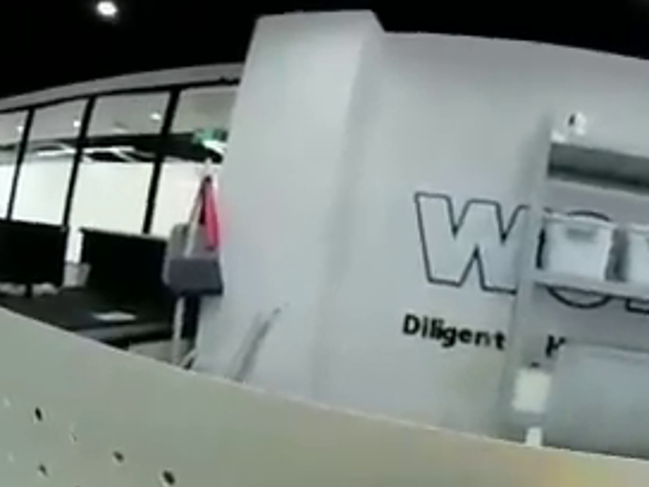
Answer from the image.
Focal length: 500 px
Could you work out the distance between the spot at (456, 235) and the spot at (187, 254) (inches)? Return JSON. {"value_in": 55.0}
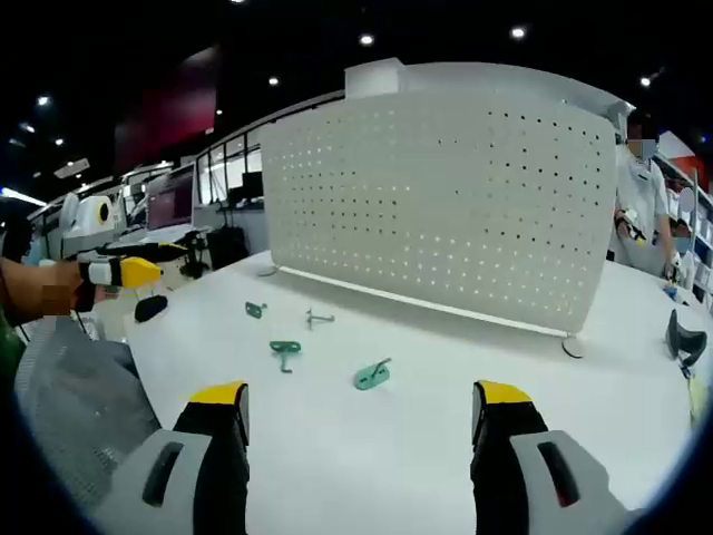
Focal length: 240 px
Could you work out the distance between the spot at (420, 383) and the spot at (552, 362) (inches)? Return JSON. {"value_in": 8.3}
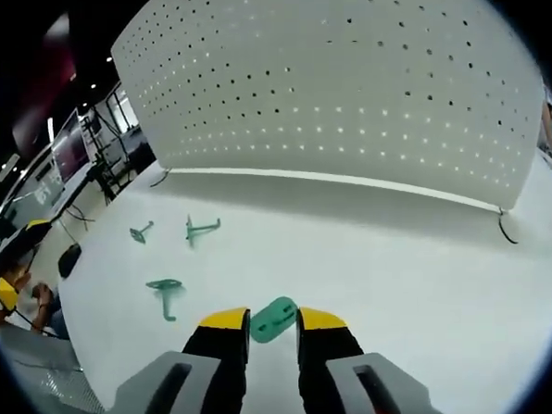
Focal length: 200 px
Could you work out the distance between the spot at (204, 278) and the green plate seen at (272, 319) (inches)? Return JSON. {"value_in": 3.6}
